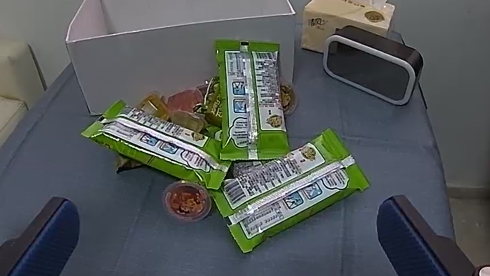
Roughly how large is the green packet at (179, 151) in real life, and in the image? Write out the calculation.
True size ~ 15.0 cm
Opposite edges: (99, 118), (227, 171)
Size in the image = sqrt((227 - 99)**2 + (171 - 118)**2) = 139 px
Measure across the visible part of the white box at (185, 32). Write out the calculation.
True size ~ 28.0 cm
Opposite edges: (69, 53), (294, 14)
Size in the image = sqrt((294 - 69)**2 + (53 - 14)**2) = 228 px
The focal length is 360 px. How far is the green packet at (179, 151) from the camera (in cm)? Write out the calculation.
Distance = focal length * true size / size in the image = 360 * 15.0 / 139 = 38.8 cm
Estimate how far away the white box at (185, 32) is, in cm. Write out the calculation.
Distance = focal length * true size / size in the image = 360 * 28.0 / 228 = 44.2 cm
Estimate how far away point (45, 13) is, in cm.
87.5
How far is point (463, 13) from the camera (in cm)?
63.1
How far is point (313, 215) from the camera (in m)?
0.342
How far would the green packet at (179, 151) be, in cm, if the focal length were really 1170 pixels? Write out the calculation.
Distance = focal length * true size / size in the image = 1170 * 15.0 / 139 = 126.3 cm
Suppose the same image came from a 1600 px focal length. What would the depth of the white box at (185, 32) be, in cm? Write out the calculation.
Distance = focal length * true size / size in the image = 1600 * 28.0 / 228 = 196.5 cm
